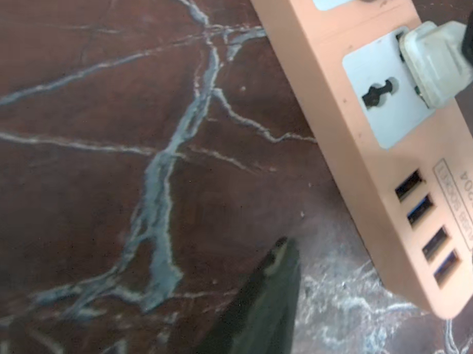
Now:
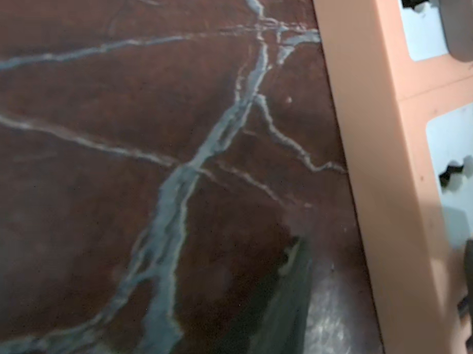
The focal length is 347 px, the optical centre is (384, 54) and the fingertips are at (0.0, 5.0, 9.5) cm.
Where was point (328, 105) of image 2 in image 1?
[281, 87]
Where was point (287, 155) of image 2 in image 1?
[248, 132]
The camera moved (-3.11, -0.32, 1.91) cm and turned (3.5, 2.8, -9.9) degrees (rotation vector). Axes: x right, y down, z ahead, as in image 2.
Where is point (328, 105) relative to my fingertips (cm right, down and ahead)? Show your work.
Match in image 1: (281, 87)
Lens distortion: small
Corrected for the turn = (281, 87) rotated by (-3.5, -2.8, 9.9) degrees = (256, 89)
Parallax in x = 256 − 328 = -72 px
Pixels from centre = 256 − 384 = -128 px
Depth = (focal length × move right − pixels from centre × move ahead) ÷ parallax = (347 × (-3.11) − (-128) × 1.91) ÷ (-72) = (-1079.17 − (-244.48)) ÷ (-72) = -834.69 ÷ (-72) = 11.6 cm
Right of the camera = (x − centre x) × depth ÷ focal length = (328 − 384) × 11.6 ÷ 347 = -1.9 cm
Down from the camera = (y − centre y) × depth ÷ focal length = (105 − 54) × 11.6 ÷ 347 = 1.7 cm
From the fingertips = (right, down, depth) − fingertips = (-1.9, 1.7, 11.6) − (0.0, 5.0, 9.5) = (-1.9, -3.3, 2.1) cm
Would closing now pinch that exact spot? no
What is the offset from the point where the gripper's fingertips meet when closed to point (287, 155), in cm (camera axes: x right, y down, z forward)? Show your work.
Match in image 1: (248, 132)
Lens distortion: small
Corrected for the turn = (248, 132) rotated by (-3.5, -2.8, 9.9) degrees = (212, 129)
Parallax in x = 212 − 287 = -75 px
Pixels from centre = 212 − 384 = -172 px
Depth = (focal length × move right − pixels from centre × move ahead) ÷ parallax = (347 × (-3.11) − (-172) × 1.91) ÷ (-75) = (-1079.17 − (-328.52)) ÷ (-75) = -750.65 ÷ (-75) = 10.0 cm
Right of the camera ≈ -2.8 cm
Down from the camera ≈ 2.7 cm
From the fingertips = (right, down, depth) − fingertips = (-2.8, 2.7, 10.0) − (0.0, 5.0, 9.5) = (-2.8, -2.3, 0.5) cm
Would closing now pinch that exact spot? no
